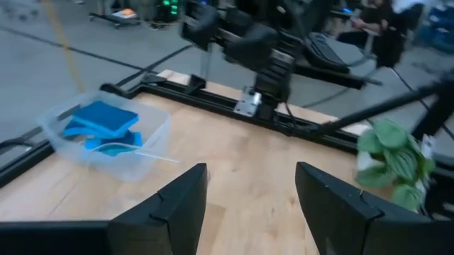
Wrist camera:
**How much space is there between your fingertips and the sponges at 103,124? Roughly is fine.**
~40 centimeters.

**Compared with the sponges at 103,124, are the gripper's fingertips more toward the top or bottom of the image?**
Bottom.

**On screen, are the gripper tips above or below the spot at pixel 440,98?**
Below.

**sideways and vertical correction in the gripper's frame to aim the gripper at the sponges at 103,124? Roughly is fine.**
24 centimeters to the left and 8 centimeters down.

